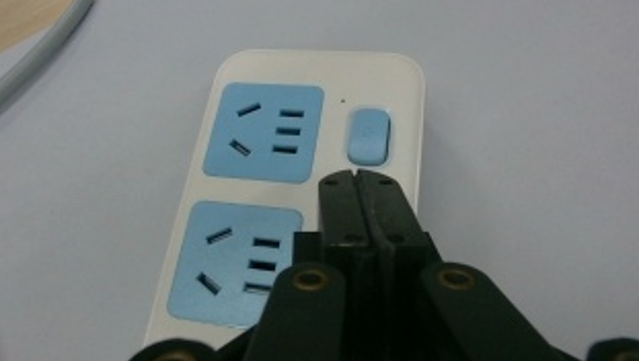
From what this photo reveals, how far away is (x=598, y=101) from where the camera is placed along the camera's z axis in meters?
0.160

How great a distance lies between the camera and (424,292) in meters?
0.069

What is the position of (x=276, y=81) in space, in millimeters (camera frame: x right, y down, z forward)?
(-14, -33, 146)

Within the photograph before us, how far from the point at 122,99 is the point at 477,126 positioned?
0.146 m

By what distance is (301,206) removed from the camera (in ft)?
0.419

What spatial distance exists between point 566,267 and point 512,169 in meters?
0.036

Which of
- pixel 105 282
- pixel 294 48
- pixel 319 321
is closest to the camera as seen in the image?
pixel 319 321

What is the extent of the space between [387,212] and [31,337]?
0.462 feet

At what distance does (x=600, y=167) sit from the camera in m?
0.151

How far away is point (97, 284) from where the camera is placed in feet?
0.521

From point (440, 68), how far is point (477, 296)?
0.415 ft

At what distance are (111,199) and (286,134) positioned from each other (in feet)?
0.261

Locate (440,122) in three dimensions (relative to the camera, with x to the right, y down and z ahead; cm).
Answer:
(4.5, -2.2, 16.6)

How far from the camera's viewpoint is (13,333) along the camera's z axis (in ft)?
0.512

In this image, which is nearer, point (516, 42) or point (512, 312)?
point (512, 312)

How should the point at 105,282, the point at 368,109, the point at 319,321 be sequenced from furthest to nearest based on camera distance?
the point at 105,282
the point at 368,109
the point at 319,321

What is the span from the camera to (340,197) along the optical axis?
0.306ft

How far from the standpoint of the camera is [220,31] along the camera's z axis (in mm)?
197

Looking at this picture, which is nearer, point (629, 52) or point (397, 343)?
point (397, 343)

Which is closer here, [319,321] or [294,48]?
[319,321]

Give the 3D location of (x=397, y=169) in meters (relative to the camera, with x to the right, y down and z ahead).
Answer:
(0.022, -0.003, 0.129)

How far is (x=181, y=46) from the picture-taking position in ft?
0.647
